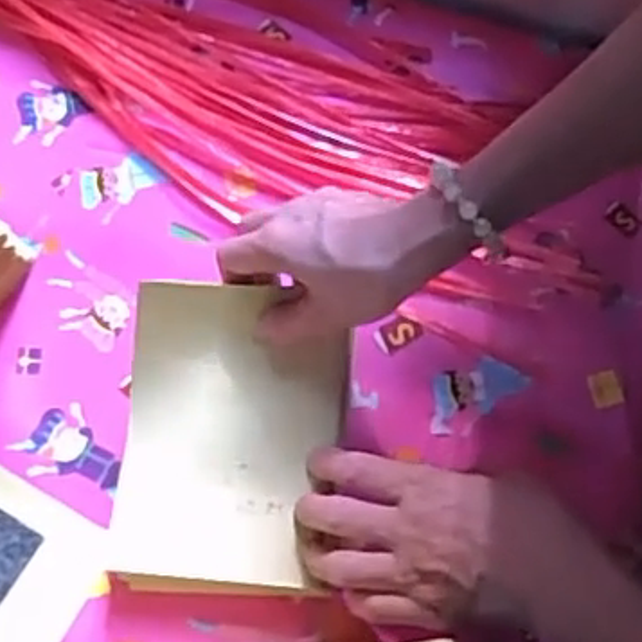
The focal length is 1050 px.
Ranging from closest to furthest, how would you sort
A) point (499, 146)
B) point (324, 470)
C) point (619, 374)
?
point (499, 146)
point (324, 470)
point (619, 374)

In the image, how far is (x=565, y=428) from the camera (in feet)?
2.00

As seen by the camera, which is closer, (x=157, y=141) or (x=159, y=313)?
(x=159, y=313)

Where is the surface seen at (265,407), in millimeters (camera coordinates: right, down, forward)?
(-30, 47, 577)

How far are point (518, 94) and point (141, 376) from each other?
29.8cm

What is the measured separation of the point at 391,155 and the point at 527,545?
0.28 metres

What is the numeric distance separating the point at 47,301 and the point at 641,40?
38.8 centimetres

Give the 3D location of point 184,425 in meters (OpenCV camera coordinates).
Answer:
(-0.074, 0.056, 0.578)

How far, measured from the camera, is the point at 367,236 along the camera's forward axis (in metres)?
0.50

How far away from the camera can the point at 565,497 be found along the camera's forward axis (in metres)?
0.60

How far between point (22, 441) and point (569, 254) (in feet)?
1.12

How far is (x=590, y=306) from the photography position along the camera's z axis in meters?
0.62

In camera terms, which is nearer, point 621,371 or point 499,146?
point 499,146

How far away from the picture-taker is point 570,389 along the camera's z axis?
61.4cm

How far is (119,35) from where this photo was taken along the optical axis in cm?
67.4

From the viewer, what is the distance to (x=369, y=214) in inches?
20.10

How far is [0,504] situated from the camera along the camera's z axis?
615 millimetres

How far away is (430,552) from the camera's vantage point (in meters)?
0.50

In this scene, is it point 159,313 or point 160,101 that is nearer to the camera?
point 159,313

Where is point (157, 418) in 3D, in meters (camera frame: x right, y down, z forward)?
(-0.088, 0.052, 0.579)

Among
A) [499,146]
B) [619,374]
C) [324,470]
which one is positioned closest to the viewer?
[499,146]

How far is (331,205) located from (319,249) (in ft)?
0.10

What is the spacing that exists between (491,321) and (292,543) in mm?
176
